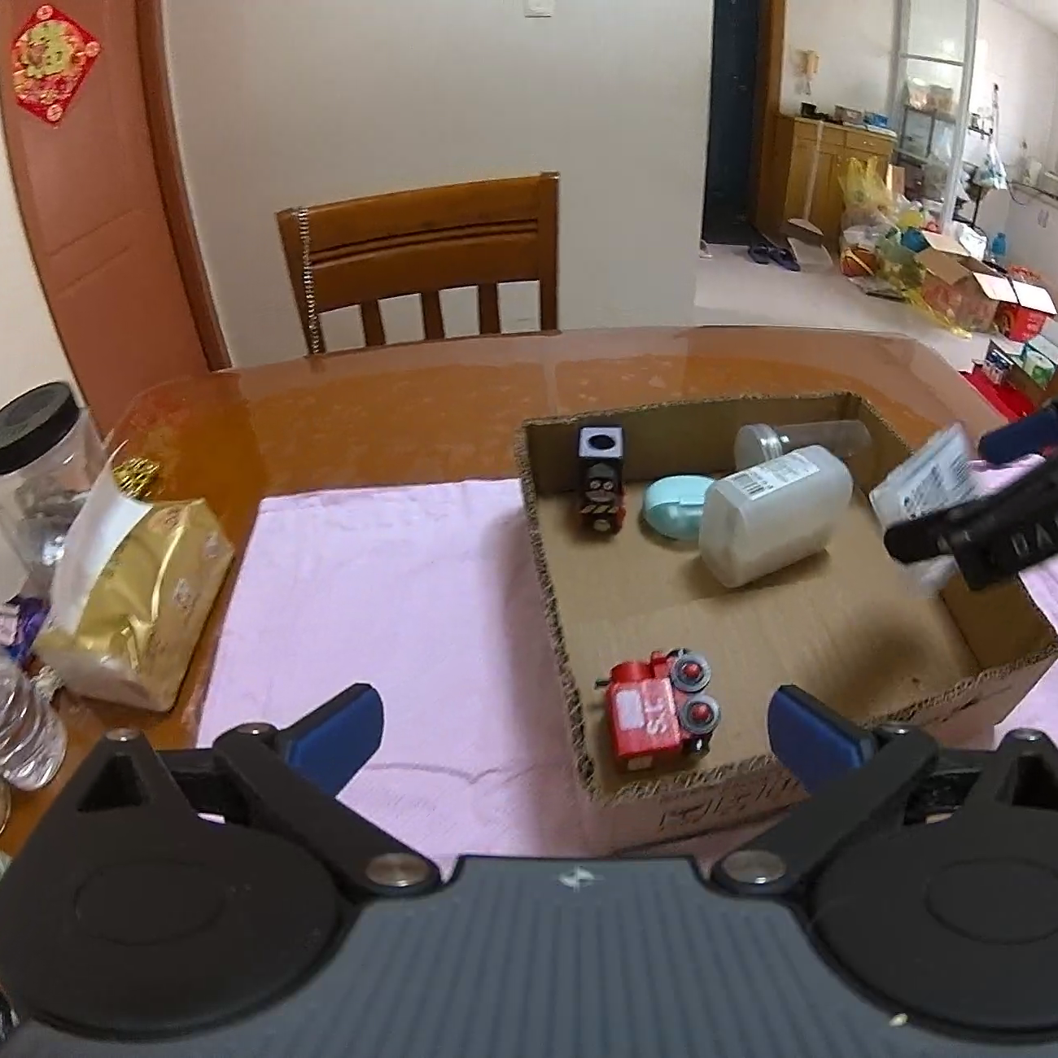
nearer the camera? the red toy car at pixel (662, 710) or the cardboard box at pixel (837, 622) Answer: The red toy car.
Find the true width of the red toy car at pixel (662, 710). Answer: 4.6 cm.
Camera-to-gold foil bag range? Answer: 29.0 cm.
